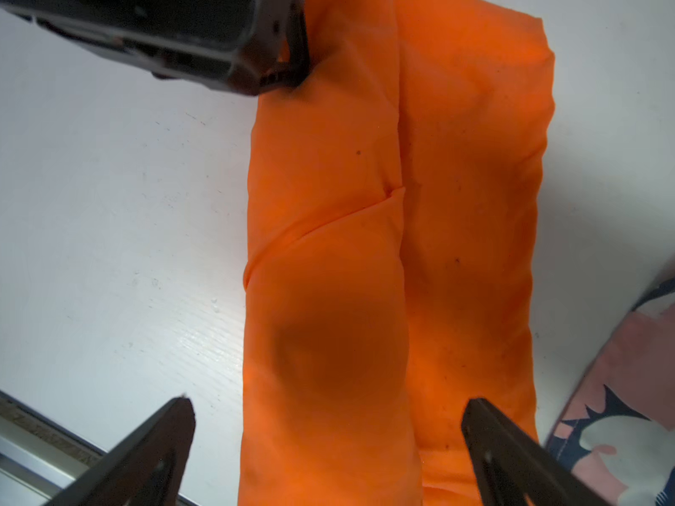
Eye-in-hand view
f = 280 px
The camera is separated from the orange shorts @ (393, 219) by 0.15 meters.
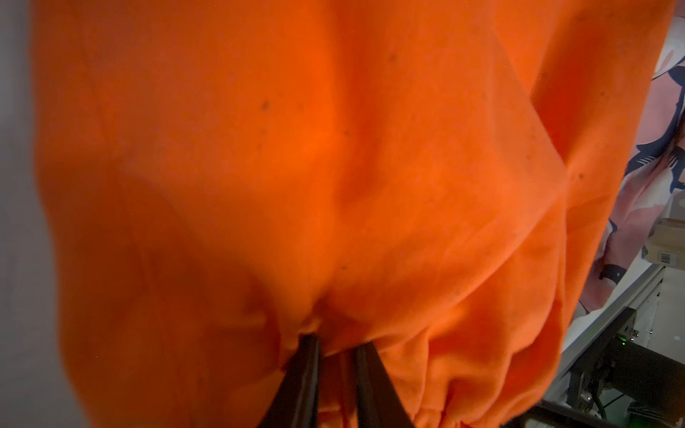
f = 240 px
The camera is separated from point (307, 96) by 0.06 meters.
